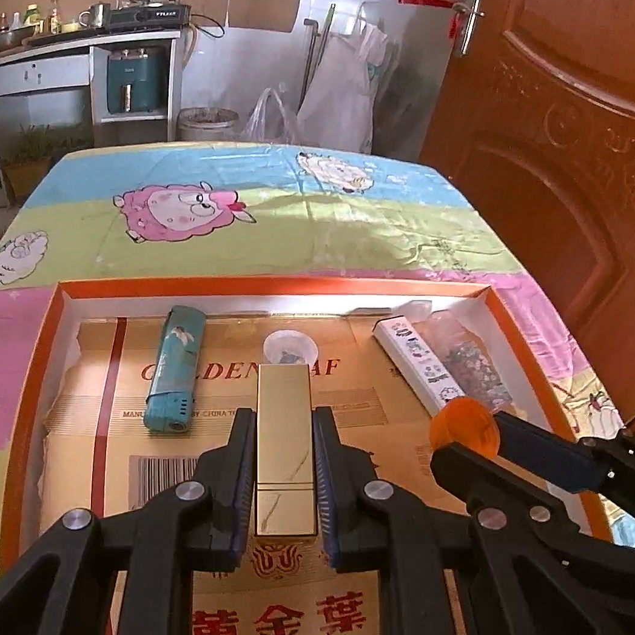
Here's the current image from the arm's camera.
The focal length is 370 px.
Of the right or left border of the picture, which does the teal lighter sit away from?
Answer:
Right
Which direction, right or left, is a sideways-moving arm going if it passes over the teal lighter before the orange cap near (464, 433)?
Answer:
Right
